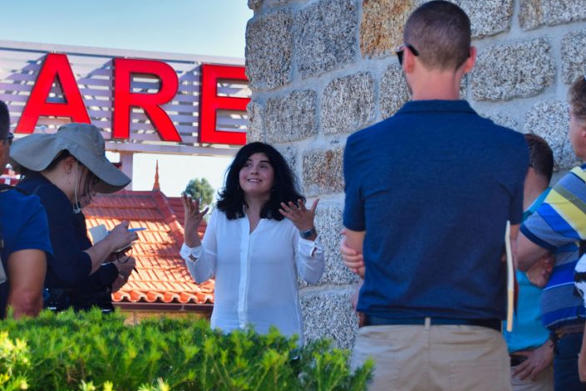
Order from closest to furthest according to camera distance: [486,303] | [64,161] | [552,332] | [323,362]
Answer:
[323,362] → [486,303] → [552,332] → [64,161]

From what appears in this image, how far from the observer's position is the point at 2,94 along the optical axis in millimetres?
21304

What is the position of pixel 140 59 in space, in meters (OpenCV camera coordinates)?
(-3.18, -2.85, 22.13)

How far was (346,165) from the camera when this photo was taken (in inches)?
117

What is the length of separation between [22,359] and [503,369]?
4.36 ft

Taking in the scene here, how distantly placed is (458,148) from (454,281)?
0.35 m

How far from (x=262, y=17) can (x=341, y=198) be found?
3.74 feet

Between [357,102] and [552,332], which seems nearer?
[552,332]

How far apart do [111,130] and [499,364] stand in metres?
19.5

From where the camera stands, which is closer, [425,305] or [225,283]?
[425,305]

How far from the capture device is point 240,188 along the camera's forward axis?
478cm

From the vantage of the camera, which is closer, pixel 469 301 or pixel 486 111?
pixel 469 301

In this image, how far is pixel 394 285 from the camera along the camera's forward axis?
2.84m

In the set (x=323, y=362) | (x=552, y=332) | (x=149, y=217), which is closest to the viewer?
(x=323, y=362)

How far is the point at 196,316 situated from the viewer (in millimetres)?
3343

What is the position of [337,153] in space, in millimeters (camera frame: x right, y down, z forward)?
(197, -182, 4652)

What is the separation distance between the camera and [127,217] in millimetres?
17203

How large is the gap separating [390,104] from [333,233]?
0.64 meters

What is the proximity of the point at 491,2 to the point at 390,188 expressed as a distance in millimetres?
1424

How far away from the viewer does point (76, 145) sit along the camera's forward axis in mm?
4214

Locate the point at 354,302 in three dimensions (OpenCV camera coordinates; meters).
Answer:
(0.24, 0.41, 4.08)

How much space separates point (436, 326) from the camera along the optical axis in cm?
281

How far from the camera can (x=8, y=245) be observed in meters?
3.27
